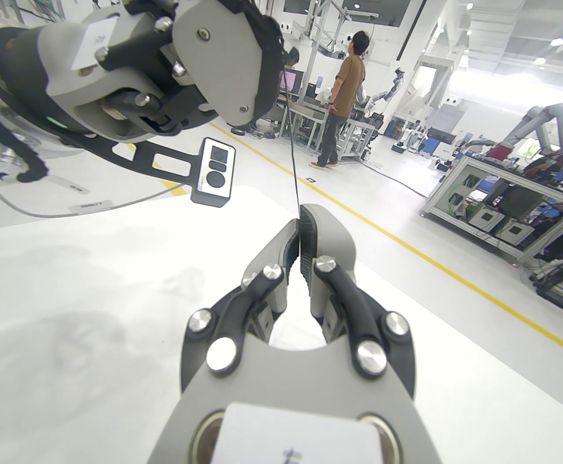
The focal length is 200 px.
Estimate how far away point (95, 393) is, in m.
0.198
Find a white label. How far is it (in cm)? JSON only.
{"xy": [253, 434], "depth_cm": 4.3}
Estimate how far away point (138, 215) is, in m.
0.410
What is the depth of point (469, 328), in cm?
137.9
